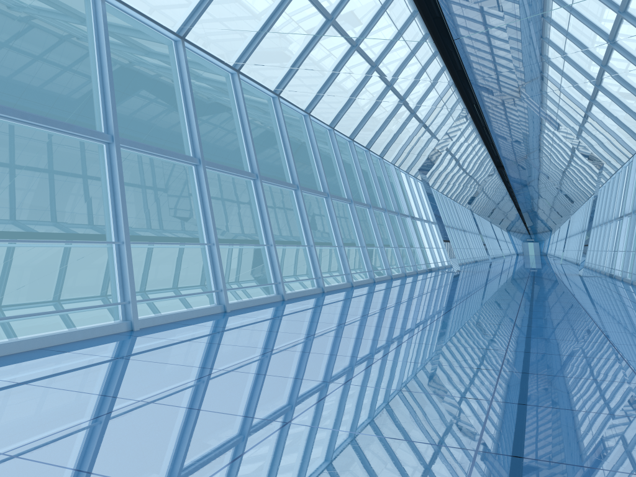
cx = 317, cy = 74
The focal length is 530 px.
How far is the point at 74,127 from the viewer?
6293 mm

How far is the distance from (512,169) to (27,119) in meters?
16.4

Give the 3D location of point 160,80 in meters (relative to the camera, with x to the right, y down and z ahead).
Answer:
(-14.56, 0.54, 48.64)

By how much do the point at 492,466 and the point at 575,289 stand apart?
42.6 feet

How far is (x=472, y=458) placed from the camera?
8.08 ft

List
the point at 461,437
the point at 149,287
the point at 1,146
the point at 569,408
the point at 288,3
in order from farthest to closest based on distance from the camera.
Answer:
the point at 1,146 > the point at 149,287 > the point at 288,3 > the point at 569,408 > the point at 461,437

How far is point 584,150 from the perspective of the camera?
17275 millimetres

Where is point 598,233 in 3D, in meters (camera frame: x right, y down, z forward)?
(10.88, 6.15, 20.40)

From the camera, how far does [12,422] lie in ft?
9.36

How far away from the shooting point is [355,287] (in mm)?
12770

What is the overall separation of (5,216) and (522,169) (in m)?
48.5

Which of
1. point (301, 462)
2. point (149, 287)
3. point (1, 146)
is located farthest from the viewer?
point (1, 146)

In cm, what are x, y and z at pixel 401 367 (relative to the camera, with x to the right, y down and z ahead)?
(69, 240, 431)

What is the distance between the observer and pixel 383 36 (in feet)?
23.7

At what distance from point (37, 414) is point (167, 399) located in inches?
28.8

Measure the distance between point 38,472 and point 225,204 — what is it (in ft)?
121

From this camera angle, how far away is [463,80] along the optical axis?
9.02m

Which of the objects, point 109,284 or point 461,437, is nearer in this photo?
point 461,437

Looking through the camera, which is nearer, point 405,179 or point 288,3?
point 288,3

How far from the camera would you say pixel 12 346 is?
459 centimetres

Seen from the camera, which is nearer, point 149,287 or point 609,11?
point 609,11

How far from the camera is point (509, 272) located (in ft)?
72.0

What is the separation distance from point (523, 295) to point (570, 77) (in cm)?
505
